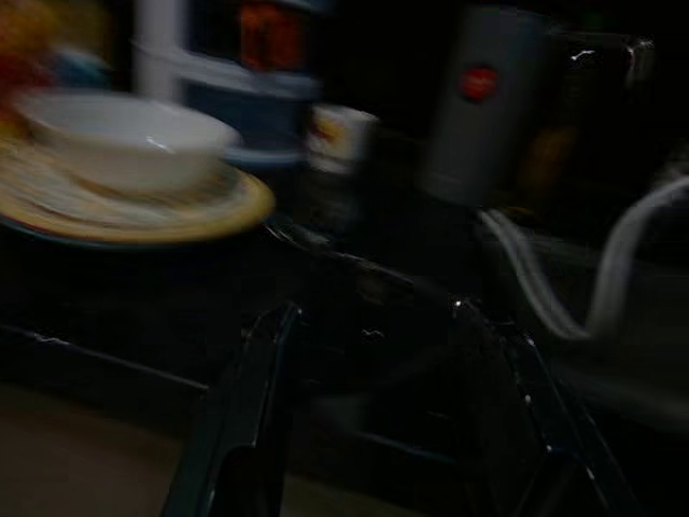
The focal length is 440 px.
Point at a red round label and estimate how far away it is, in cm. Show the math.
Location: (479, 80)
Endpoints: (460, 84), (495, 84)
Size in the image = 495 - 460 = 35 px
Real size: about 4.3 cm
Distance = focal length * real size / size in the image = 440 * 4.3 / 35 = 54.1 cm
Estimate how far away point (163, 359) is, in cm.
20.7
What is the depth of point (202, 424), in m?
0.066
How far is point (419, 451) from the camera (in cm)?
18.8
